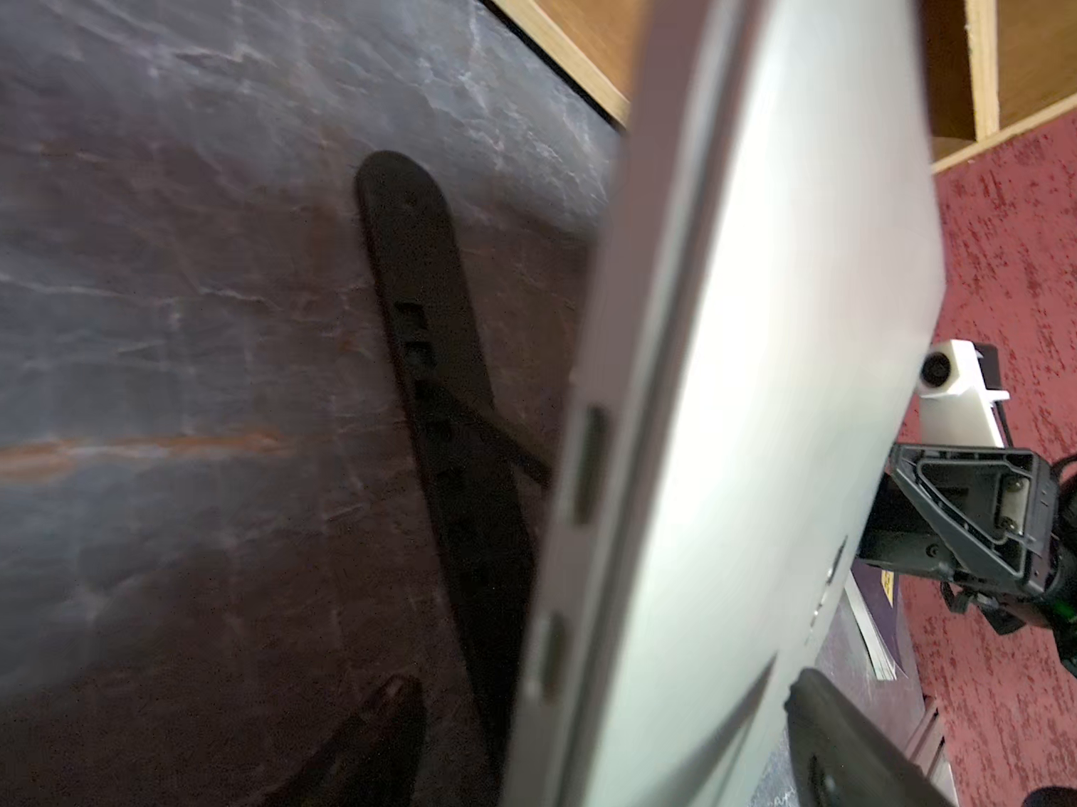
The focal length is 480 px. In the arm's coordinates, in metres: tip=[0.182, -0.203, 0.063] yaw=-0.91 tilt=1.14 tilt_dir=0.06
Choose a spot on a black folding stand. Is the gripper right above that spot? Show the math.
Black folding stand: at (428, 309)
Where the gripper would land: (441, 677)
Error right in the picture ~ -0.022 m
Error up in the picture ~ 0.094 m
Picture right, in the arm's axes = (cos(yaw), sin(yaw)) = (cos(-0.91), sin(-0.91)) = (0.614, -0.790)
Picture up, in the arm's axes = (-sin(yaw), cos(yaw)) = (0.790, 0.614)
Move = error right * picture right + error up * picture up = -0.022 * (0.614, -0.790) + 0.094 * (0.790, 0.614) = (0.061, 0.075) m
Target = tip + move = (0.182, -0.203) + (0.061, 0.075) = (0.243, -0.128) m
Length of the move = sqrt(0.061**2 + 0.075**2) = 0.097 m
Lined up (within 0.02 m)? 0.097 >= 0.02, so no
